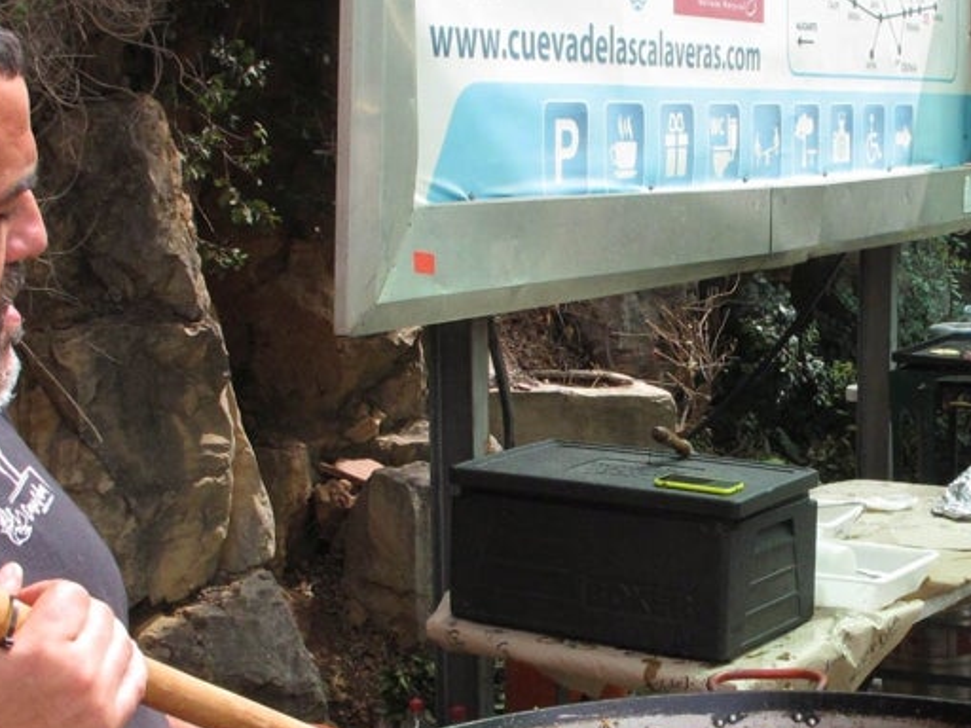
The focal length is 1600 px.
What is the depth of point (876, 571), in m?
4.008
